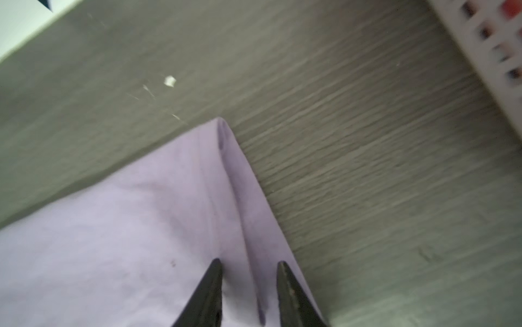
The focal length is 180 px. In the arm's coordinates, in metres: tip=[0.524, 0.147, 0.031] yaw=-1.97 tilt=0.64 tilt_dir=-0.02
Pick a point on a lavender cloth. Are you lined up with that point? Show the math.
Lavender cloth: at (106, 259)
Spot straight below the gripper: (248, 269)
Gap right in the picture: about -0.087 m
Gap up in the picture: about -0.001 m
Picture right, in the arm's axes = (cos(yaw), sin(yaw)) = (cos(-1.97), sin(-1.97)) = (-0.389, -0.921)
Picture up, in the arm's axes = (-sin(yaw), cos(yaw)) = (0.921, -0.389)
Move = gap right * picture right + gap up * picture up = -0.087 * (-0.389, -0.921) + (-0.001) * (0.921, -0.389) = (0.033, 0.081) m
Target = tip + move = (0.524, 0.147) + (0.033, 0.081) = (0.557, 0.228) m
Distance to move = sqrt(0.033^2 + 0.081^2) = 0.087 m
Lined up (within 0.02 m)? 0.087 >= 0.02, so no
